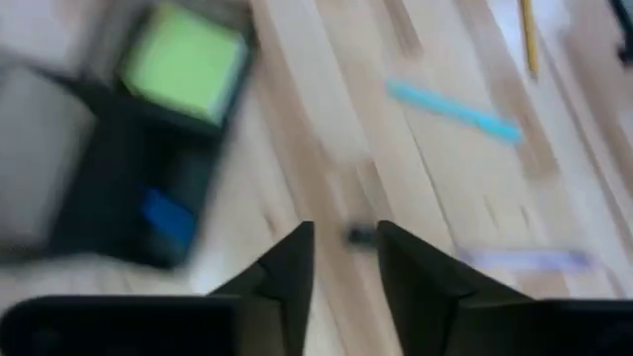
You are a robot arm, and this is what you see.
[request] Along the viewing direction, how far away is pixel (x=338, y=154)? Answer in a sentence.
[reply] Pixel (x=338, y=154) has a depth from the camera of 278 millimetres.
[request] Estimate depth: the blue eraser at (x=166, y=218). Answer in a sentence.
[reply] In camera coordinates, the blue eraser at (x=166, y=218) has a depth of 238 millimetres.
[request] What's farther from the viewpoint: pixel (x=294, y=314) or pixel (x=89, y=158)? Answer in a sentence.
[reply] For pixel (x=294, y=314) versus pixel (x=89, y=158), the deeper object is pixel (x=89, y=158).
[request] How far from the camera would you say pixel (x=296, y=186) is? Answer in a sentence.
[reply] Pixel (x=296, y=186) sits 269 millimetres from the camera.
[request] Where along the depth axis is pixel (x=183, y=200), counting from the camera? Answer in a sentence.
[reply] In camera coordinates, pixel (x=183, y=200) has a depth of 241 millimetres.
[request] What's the depth of pixel (x=102, y=32) in this frame? Answer in a sentence.
[reply] The distance between the lens and pixel (x=102, y=32) is 262 millimetres.
[request] Find the depth of pixel (x=366, y=172). Answer in a sentence.
[reply] Looking through the camera, pixel (x=366, y=172) is about 279 millimetres away.
